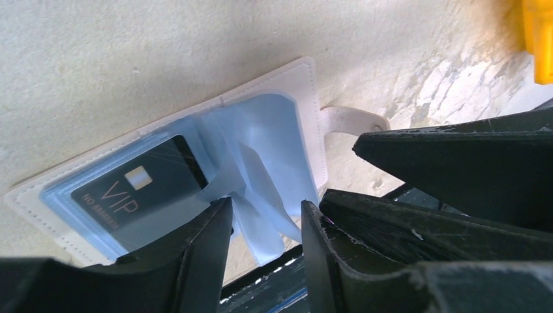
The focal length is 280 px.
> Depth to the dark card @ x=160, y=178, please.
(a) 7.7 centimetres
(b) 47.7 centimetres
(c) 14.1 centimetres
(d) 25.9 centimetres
c
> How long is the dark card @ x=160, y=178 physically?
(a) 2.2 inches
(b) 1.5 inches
a
